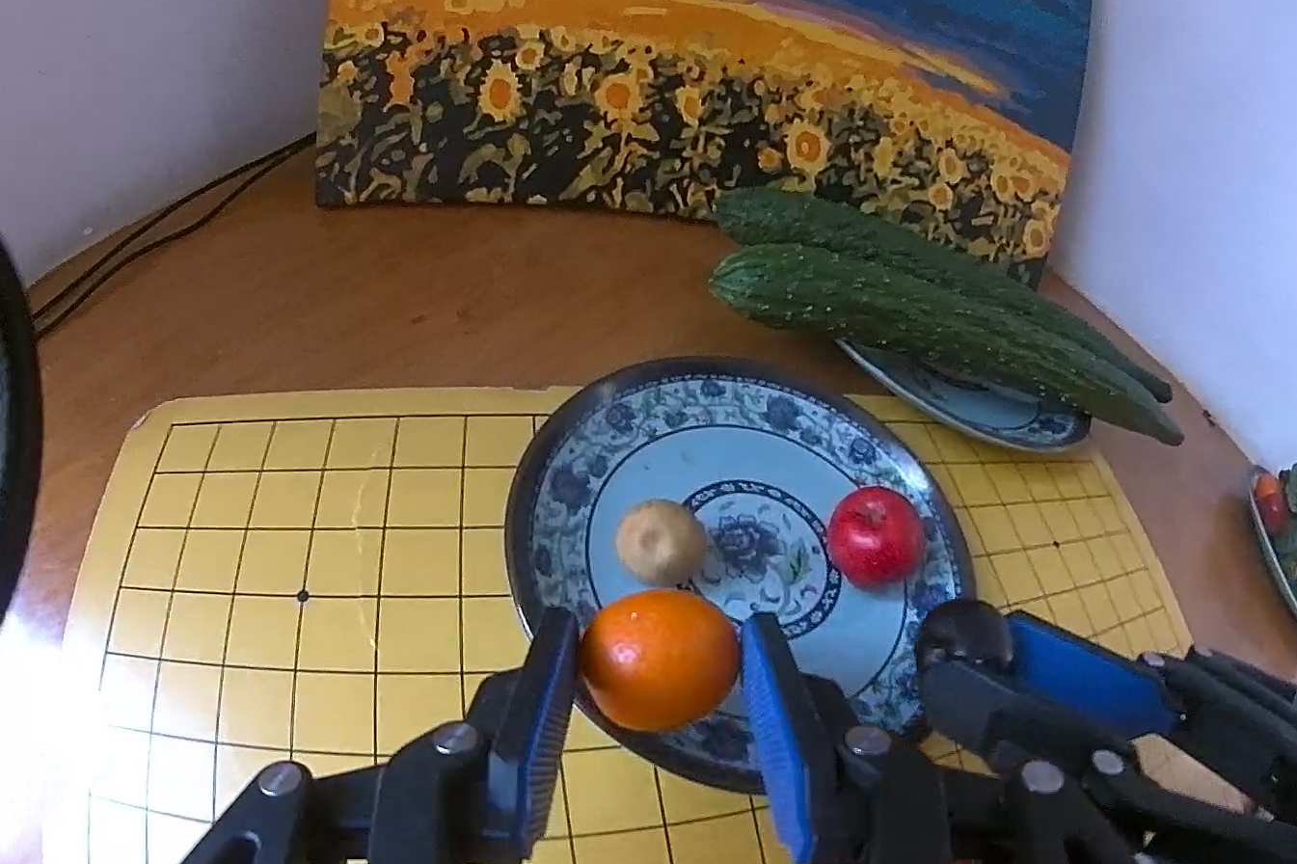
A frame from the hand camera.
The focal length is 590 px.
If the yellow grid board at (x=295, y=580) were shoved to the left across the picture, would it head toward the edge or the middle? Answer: the edge
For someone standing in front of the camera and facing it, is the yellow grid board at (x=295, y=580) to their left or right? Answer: right
